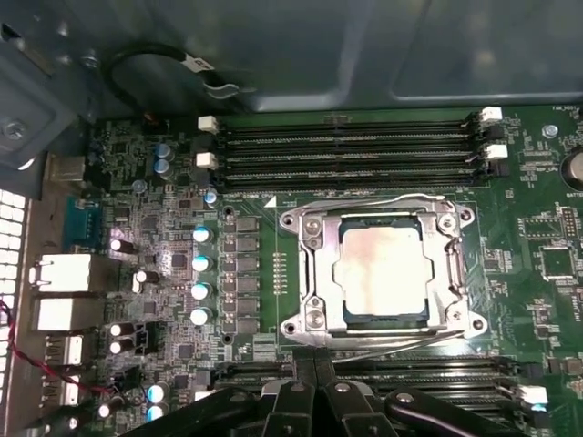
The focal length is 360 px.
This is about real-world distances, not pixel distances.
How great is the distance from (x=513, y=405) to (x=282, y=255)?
0.13 metres

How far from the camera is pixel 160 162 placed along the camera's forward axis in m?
0.19

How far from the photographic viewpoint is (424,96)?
19.5cm

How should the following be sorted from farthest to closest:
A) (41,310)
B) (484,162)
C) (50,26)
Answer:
1. (484,162)
2. (41,310)
3. (50,26)

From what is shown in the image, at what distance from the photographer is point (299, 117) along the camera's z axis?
0.20 m

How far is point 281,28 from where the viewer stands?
146mm

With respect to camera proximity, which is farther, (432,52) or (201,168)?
(201,168)

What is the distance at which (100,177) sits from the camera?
0.19m

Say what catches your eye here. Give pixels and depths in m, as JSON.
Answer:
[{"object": "cpu", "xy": [381, 275], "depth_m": 0.178}]

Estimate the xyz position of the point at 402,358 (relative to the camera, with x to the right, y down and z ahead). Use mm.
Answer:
(55, 67, 176)

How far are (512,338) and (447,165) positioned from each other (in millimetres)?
93

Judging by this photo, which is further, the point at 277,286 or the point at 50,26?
the point at 277,286

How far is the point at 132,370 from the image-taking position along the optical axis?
0.18 m

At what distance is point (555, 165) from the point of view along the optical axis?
195 millimetres

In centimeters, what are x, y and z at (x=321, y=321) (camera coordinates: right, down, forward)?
(1.5, 4.9, 17.7)

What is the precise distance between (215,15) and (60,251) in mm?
133

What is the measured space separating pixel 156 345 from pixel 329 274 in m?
0.10

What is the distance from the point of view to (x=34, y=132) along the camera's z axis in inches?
5.58
